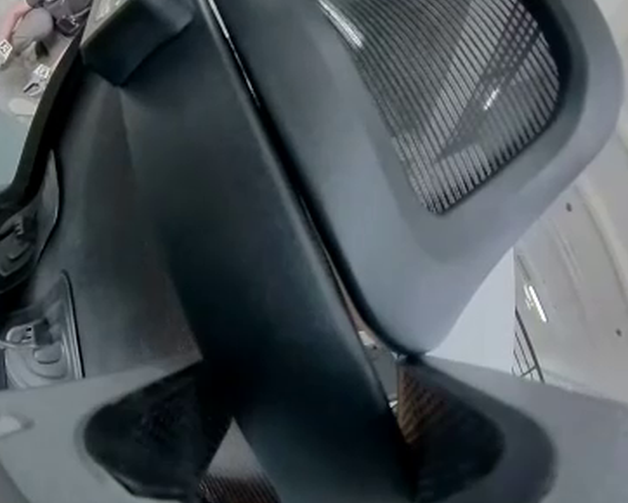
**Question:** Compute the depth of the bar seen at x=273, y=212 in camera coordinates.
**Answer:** Roughly 11.7 cm.

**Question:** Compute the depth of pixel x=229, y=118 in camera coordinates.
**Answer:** Roughly 11.4 cm.

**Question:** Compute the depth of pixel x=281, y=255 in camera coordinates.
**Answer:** Roughly 11.9 cm.

